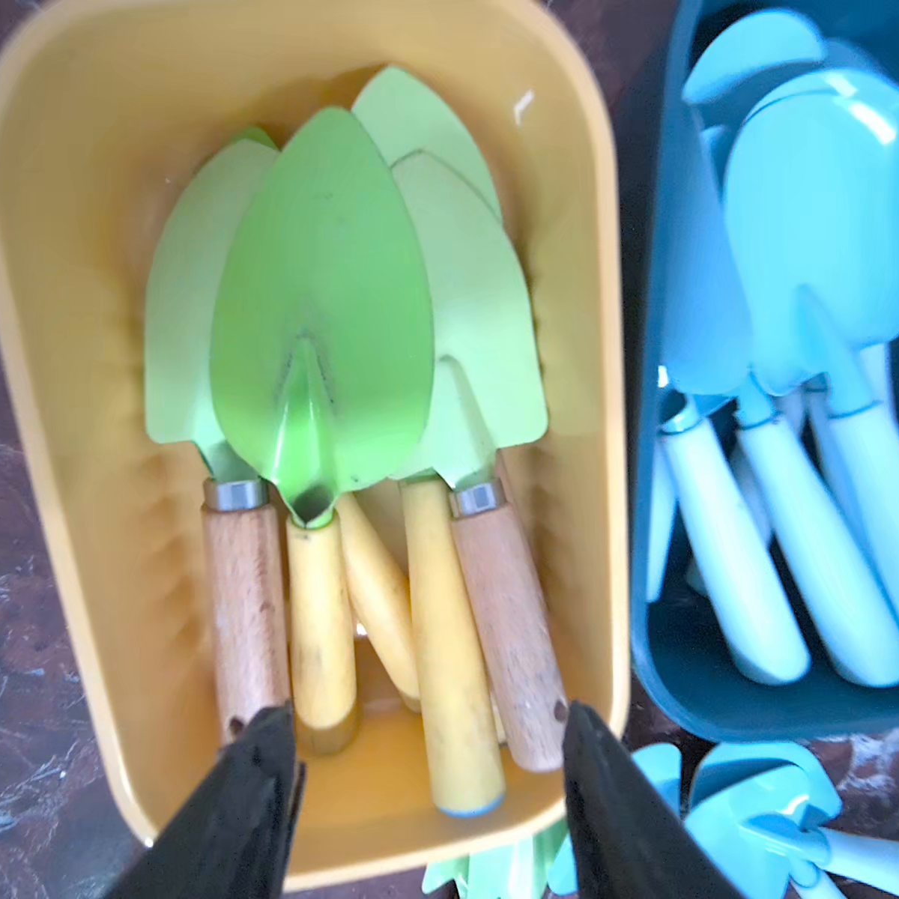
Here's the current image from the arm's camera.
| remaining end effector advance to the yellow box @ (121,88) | 10.9 centimeters |
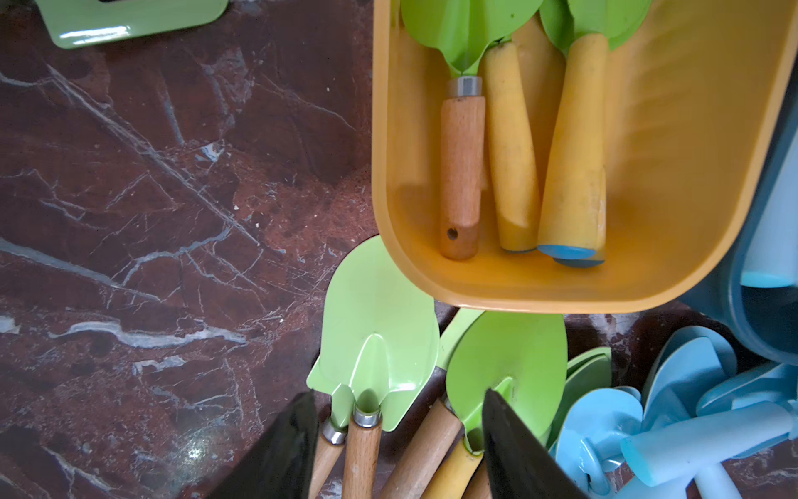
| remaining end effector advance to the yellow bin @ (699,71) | 9.9 centimeters |
